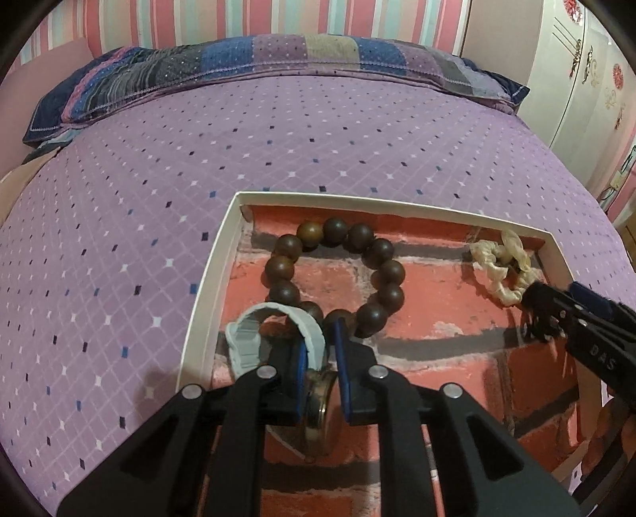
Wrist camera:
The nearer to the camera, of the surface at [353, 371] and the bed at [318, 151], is the surface at [353, 371].
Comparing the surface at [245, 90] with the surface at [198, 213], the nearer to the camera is the surface at [198, 213].
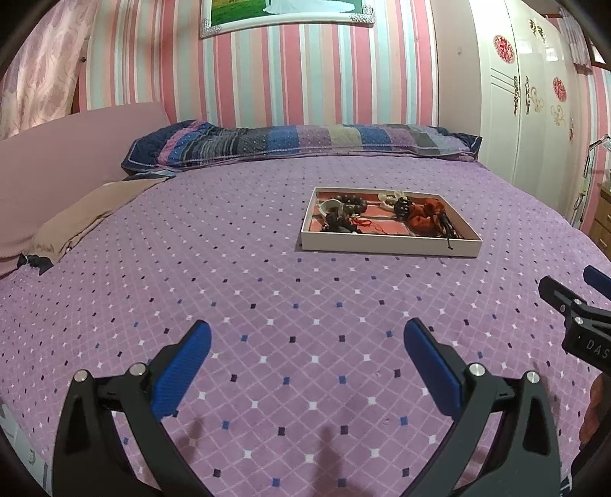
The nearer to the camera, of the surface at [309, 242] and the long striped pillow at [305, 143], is the surface at [309, 242].
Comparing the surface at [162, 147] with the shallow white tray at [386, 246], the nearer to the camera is the shallow white tray at [386, 246].
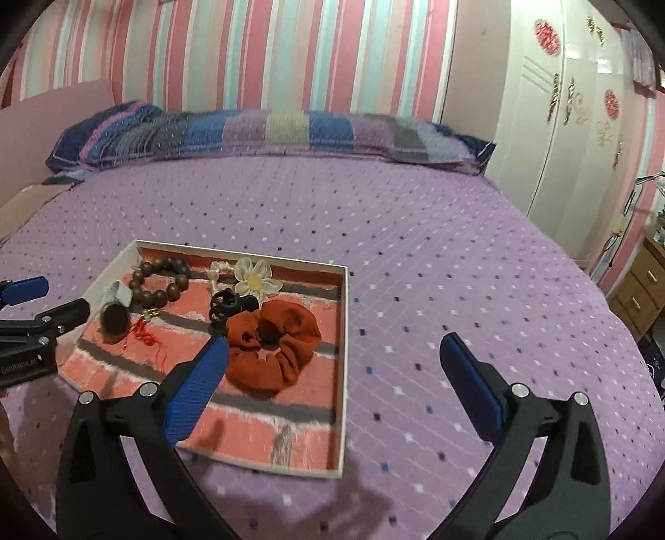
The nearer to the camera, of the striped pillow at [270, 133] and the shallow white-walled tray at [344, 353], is the shallow white-walled tray.
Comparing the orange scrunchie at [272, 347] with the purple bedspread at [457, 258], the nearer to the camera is the orange scrunchie.
